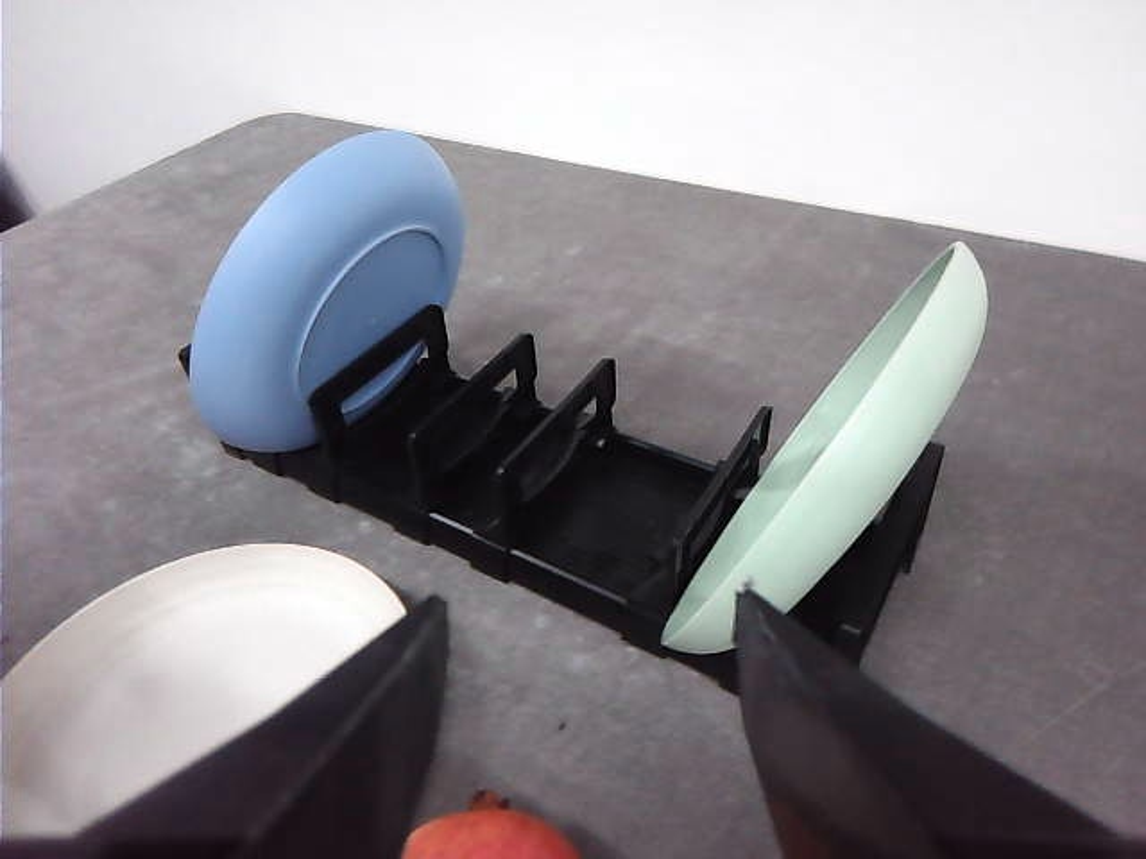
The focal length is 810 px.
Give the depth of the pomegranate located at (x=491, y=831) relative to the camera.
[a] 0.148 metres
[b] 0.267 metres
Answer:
b
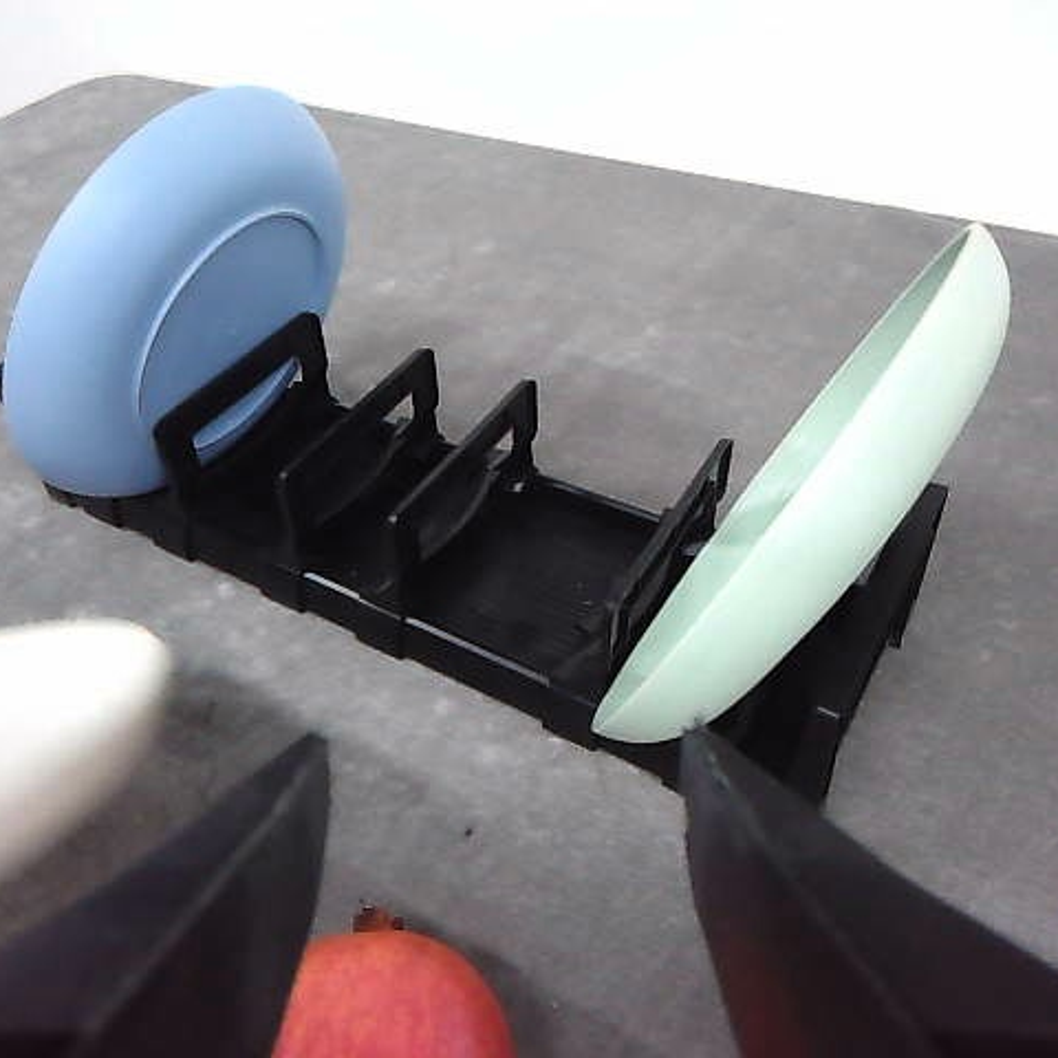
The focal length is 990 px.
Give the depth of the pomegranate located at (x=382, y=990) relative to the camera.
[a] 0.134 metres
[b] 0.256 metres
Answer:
b
